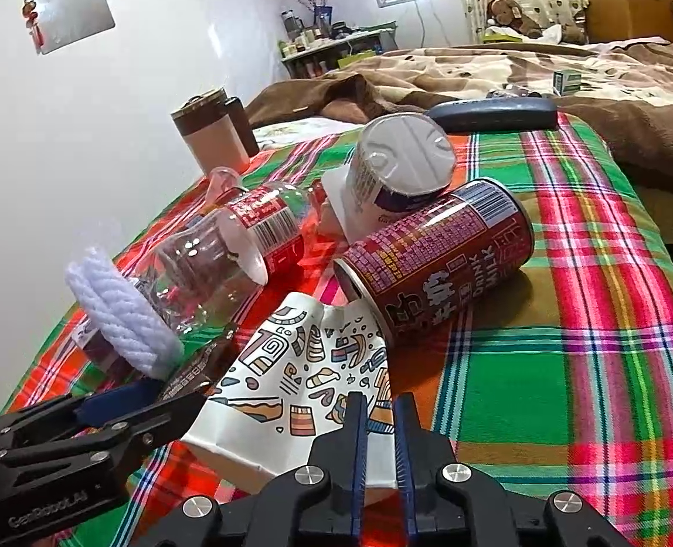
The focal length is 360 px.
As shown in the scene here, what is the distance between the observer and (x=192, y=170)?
157.5 centimetres

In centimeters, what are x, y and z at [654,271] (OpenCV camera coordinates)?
(16.3, -0.7, 13.4)

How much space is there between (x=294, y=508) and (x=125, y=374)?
216mm

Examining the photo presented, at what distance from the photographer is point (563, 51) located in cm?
118.2

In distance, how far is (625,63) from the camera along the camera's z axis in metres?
0.861

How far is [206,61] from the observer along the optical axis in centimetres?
159.5

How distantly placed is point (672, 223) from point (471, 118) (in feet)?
1.562

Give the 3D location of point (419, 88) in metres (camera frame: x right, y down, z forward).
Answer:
(0.213, -0.515, 0.887)

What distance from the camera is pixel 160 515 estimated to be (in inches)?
4.89

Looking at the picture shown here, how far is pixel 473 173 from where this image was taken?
27.4 cm

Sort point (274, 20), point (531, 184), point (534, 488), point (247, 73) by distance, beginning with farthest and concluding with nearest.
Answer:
point (274, 20), point (247, 73), point (531, 184), point (534, 488)

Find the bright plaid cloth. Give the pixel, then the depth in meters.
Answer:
(588, 372), 0.115 meters

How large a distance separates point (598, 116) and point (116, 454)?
28.11 inches

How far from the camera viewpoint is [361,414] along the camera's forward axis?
0.102 meters

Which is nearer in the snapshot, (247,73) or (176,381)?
(176,381)

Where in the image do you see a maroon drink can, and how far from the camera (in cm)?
(436,260), 14.1 cm

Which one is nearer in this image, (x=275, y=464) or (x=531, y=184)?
(x=275, y=464)

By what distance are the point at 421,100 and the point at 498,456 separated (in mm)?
774

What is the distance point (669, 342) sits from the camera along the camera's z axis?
0.104m
